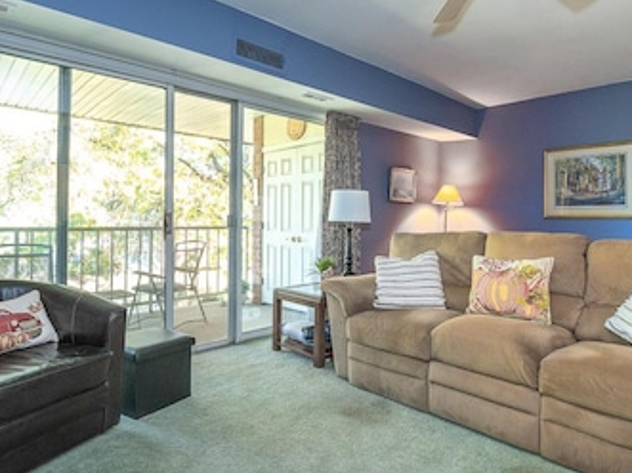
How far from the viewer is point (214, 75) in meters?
3.55

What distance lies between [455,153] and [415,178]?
721 millimetres

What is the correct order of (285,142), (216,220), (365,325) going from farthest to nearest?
(285,142) → (216,220) → (365,325)

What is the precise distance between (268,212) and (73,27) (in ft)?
9.76

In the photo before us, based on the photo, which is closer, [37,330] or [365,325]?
[37,330]

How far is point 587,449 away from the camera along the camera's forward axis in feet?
6.47

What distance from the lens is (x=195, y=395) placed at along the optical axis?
2.97 m

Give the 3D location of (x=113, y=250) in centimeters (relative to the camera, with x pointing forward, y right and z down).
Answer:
(371, -152, 10)

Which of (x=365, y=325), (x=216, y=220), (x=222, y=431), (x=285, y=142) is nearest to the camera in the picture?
(x=222, y=431)

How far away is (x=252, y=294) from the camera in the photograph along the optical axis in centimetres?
555

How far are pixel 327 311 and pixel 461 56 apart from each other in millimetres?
2450

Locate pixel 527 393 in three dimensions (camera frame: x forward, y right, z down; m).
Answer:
(2.18, 1.03, 0.75)

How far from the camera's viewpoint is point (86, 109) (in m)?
3.30

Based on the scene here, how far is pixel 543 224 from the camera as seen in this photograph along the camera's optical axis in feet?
16.6

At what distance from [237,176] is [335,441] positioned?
94.2 inches

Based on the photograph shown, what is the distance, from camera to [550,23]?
10.4 feet

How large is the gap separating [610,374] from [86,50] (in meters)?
3.46

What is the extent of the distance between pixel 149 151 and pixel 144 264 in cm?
95

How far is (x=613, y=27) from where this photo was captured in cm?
318

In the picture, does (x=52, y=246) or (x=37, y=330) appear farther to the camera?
(x=52, y=246)

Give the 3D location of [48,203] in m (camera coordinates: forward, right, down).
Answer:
(3.14, -1.69, -0.23)

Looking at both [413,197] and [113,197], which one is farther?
[413,197]

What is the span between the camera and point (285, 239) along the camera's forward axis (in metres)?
5.23
